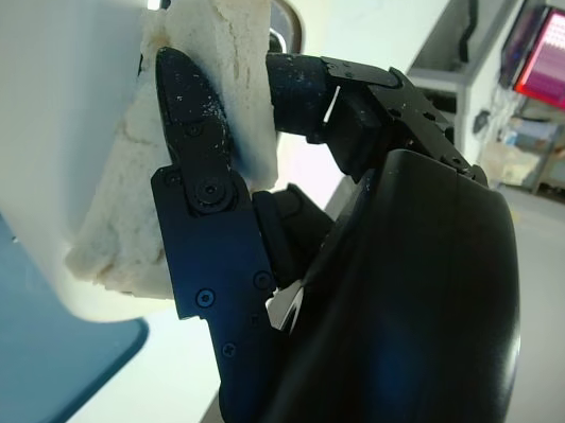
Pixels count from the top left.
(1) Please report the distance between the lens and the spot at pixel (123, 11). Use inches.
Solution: 4.6 inches
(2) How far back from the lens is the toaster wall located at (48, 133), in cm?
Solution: 13.3 centimeters
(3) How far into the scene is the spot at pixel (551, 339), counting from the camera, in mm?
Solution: 3900 millimeters
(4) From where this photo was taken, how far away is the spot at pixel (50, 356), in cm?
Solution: 30.8 centimeters
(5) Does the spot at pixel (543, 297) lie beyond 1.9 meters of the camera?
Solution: yes
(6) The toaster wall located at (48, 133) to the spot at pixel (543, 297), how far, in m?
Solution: 5.467 meters
